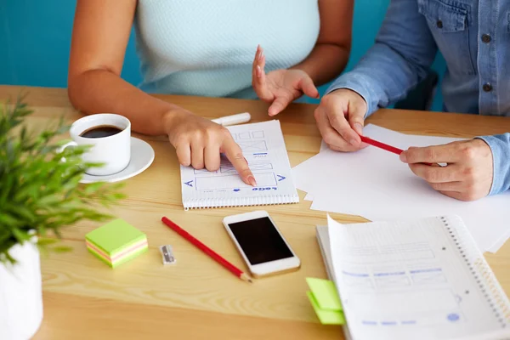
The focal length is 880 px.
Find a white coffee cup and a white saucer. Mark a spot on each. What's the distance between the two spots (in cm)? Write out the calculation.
White coffee cup: pixel (104, 144), depth ≈ 125.3 cm
White saucer: pixel (133, 166), depth ≈ 131.1 cm
Gap across the image ≈ 4.5 cm
Depth gap = 131.1 - 125.3 = 5.8 cm
Distance = sqrt(gap across the image^2 + depth gap^2) = sqrt(4.5^2 + 5.8^2) = 7.3 cm
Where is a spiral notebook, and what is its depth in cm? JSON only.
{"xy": [229, 179], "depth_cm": 128.5}
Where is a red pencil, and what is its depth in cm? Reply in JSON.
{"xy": [206, 250], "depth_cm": 113.2}
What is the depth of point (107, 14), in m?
1.49
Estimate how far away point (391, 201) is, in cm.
123.3
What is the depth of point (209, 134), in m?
1.30
